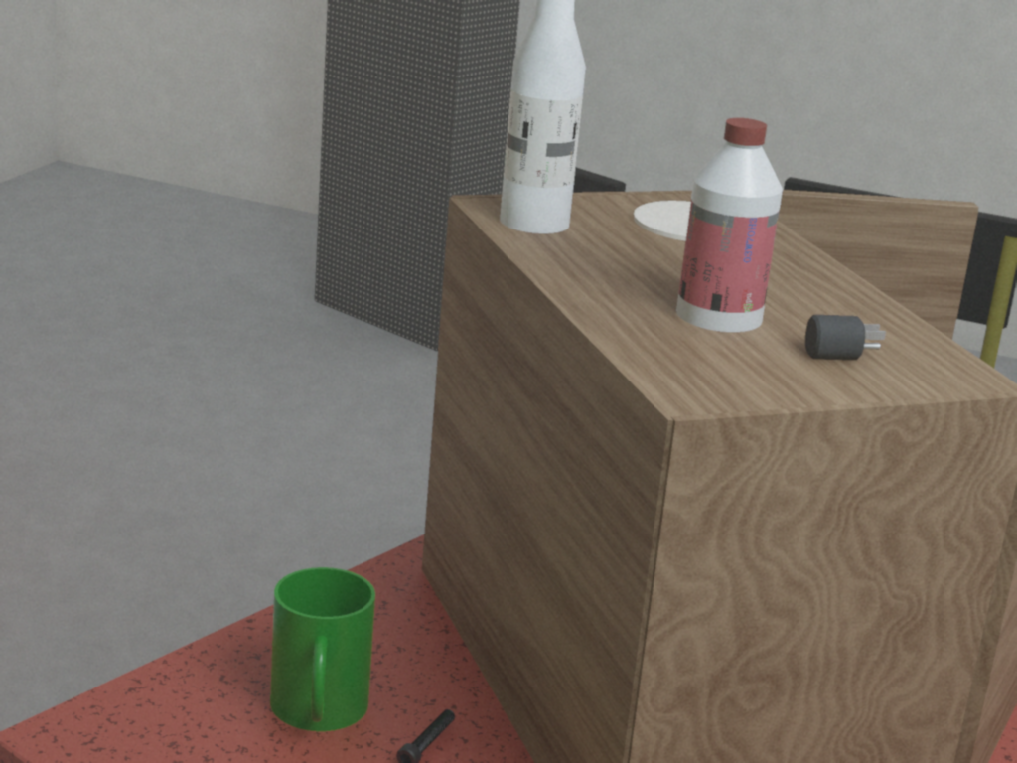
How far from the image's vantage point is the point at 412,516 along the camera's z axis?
3578 millimetres

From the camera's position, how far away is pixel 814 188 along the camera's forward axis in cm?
302.6

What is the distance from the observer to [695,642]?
120.9 centimetres

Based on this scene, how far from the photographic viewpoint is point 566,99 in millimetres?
1425

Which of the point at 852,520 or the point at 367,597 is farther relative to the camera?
the point at 367,597

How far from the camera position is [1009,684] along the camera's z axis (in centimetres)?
145.1

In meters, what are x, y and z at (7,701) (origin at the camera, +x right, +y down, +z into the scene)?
(-0.826, 0.528, 2.857)

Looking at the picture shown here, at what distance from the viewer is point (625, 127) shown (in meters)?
4.894

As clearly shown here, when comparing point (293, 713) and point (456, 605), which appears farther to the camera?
point (456, 605)

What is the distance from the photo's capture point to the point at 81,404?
12.915 feet

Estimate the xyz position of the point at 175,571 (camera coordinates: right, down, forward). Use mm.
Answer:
(-633, 361, 3289)

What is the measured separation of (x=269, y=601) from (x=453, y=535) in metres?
1.703

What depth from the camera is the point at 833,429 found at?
3.854 feet

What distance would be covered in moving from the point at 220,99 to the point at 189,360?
138.5 centimetres

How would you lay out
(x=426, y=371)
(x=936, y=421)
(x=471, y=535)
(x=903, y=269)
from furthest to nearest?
(x=426, y=371)
(x=903, y=269)
(x=471, y=535)
(x=936, y=421)

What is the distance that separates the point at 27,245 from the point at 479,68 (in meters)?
1.503

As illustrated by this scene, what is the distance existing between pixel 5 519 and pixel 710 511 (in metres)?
2.527
